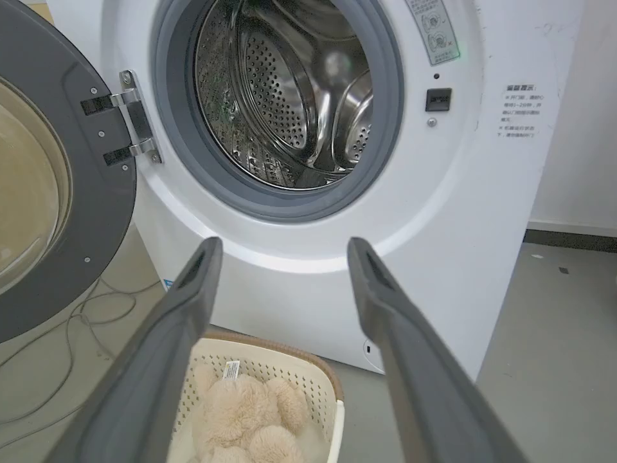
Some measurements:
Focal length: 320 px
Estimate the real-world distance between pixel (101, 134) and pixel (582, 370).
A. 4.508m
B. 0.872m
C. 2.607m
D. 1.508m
B.
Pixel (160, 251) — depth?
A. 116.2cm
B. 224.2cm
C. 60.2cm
C.
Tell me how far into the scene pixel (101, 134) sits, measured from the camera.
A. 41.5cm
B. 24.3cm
A.
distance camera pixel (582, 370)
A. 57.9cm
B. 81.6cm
A.
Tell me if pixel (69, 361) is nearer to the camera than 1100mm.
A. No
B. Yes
B.
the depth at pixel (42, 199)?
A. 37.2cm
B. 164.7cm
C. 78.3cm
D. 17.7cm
A.
